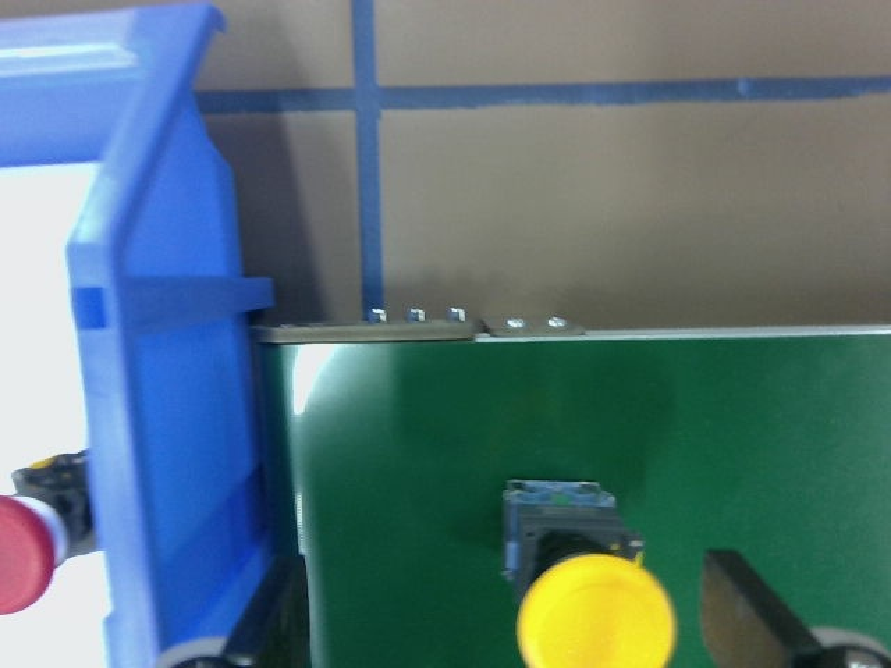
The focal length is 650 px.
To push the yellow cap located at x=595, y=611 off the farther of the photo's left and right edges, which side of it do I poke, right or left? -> right
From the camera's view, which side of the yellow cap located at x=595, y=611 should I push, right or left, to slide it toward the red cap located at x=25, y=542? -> right
